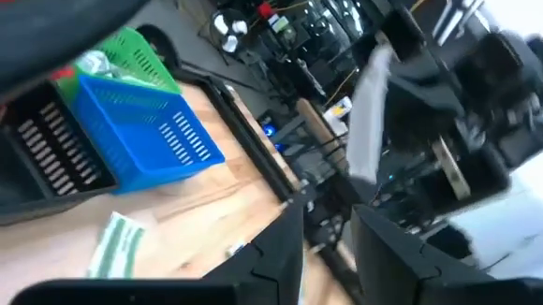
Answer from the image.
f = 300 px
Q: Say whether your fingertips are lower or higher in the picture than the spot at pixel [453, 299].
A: higher
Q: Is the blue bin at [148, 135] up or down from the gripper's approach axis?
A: down
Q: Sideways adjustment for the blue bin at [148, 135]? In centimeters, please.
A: left: 21.0
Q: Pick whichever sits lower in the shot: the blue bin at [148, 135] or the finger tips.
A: the finger tips
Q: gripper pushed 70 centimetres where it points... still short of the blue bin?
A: no
